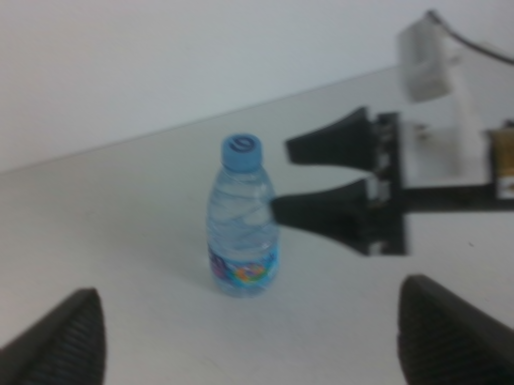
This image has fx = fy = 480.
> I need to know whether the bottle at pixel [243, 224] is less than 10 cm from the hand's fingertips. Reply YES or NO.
NO
